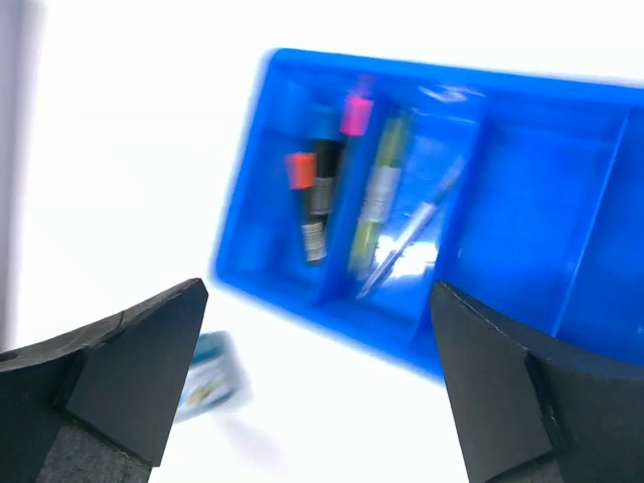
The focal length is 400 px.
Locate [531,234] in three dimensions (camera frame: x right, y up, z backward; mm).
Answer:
(152, 3, -298)

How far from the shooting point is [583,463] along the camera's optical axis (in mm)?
63

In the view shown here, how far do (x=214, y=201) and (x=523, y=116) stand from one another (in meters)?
0.304

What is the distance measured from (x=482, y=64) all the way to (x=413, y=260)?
0.168 metres

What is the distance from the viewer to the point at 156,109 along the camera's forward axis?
0.463 metres

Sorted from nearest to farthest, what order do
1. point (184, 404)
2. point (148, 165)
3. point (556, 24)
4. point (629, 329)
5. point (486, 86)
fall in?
point (486, 86) < point (629, 329) < point (556, 24) < point (184, 404) < point (148, 165)

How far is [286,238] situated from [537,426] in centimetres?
32.4

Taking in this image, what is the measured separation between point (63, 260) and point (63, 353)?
543mm

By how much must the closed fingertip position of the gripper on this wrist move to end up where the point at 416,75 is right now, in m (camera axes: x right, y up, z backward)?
(0.062, 0.125, -0.108)

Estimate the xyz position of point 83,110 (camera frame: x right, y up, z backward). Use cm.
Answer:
(-32.9, 17.0, -51.8)

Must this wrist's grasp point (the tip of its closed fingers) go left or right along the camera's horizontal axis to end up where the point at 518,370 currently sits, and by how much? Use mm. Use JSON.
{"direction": "right", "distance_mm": 44}

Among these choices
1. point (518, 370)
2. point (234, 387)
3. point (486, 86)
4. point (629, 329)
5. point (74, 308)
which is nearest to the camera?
point (518, 370)

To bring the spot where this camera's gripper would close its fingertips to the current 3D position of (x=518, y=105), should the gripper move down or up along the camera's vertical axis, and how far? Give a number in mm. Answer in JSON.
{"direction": "up", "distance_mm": 107}

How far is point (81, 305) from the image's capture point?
1.675 ft

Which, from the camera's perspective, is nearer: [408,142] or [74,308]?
[408,142]

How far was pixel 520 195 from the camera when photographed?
0.301 m

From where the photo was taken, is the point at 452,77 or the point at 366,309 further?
the point at 366,309

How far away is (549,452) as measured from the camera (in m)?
0.068

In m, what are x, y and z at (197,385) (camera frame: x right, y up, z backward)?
(-0.124, -0.137, -0.365)

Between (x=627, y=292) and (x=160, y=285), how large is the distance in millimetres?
443

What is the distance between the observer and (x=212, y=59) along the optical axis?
0.431 m

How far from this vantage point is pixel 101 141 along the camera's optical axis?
1.647ft

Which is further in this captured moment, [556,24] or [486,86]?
[556,24]

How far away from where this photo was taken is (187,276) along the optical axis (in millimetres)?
438

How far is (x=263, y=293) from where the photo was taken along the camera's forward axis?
1.006ft

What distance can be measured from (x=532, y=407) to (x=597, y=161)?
10.71 inches

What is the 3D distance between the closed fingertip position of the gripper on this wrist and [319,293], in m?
0.162
